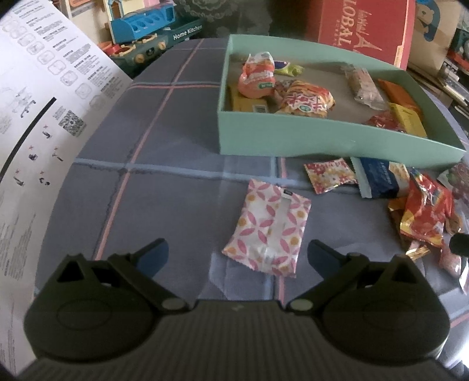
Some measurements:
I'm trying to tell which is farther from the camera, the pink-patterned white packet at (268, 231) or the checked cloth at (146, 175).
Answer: the checked cloth
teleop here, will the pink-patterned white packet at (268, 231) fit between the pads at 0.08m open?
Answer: yes
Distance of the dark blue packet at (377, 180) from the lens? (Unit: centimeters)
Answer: 20.6cm
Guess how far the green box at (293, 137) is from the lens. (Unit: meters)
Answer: 0.208m
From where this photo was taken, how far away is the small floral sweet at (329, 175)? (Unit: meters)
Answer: 0.210m
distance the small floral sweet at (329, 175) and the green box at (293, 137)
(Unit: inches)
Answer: 2.1in
